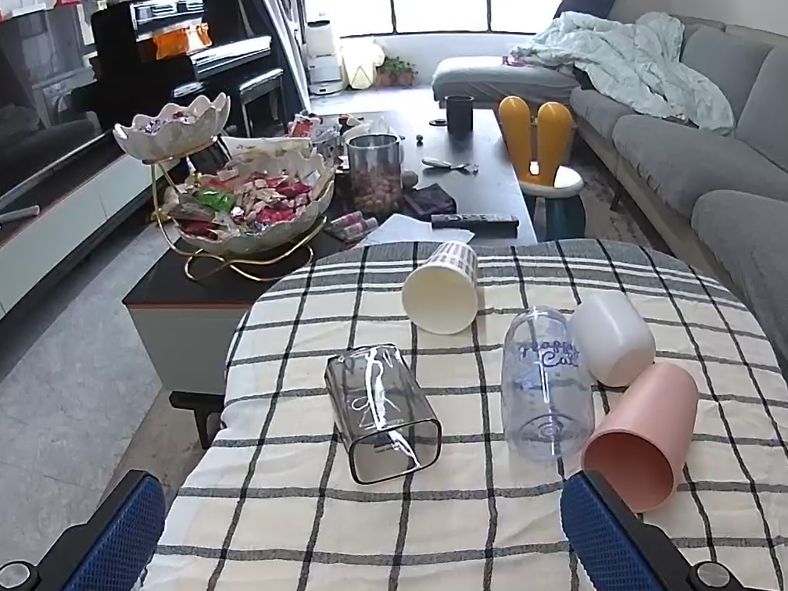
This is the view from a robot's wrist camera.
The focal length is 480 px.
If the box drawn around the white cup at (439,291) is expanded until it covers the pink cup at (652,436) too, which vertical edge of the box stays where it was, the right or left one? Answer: Left.
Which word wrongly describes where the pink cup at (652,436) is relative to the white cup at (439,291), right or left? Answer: Left.
